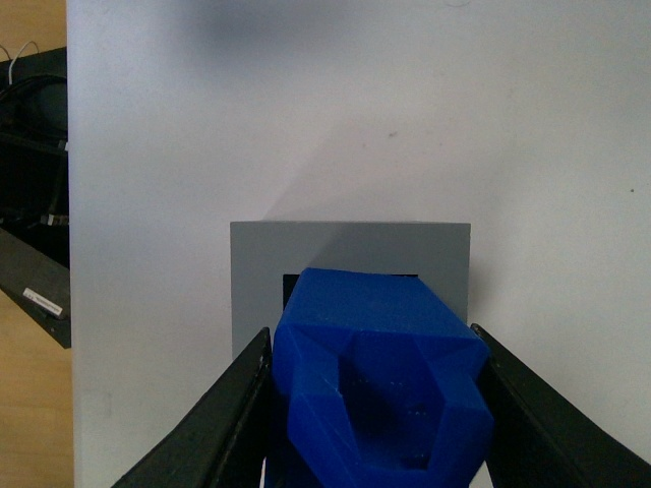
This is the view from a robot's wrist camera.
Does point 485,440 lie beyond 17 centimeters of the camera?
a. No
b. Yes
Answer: a. No
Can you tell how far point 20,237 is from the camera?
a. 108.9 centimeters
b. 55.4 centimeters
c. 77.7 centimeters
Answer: c. 77.7 centimeters
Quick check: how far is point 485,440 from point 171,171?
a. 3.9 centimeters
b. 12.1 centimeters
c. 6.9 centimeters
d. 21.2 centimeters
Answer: d. 21.2 centimeters
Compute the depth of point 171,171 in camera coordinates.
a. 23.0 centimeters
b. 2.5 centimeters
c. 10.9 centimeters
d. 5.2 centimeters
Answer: a. 23.0 centimeters
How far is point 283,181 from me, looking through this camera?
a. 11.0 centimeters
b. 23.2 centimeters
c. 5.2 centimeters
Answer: b. 23.2 centimeters
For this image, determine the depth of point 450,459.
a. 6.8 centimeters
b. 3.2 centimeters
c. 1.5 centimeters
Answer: a. 6.8 centimeters
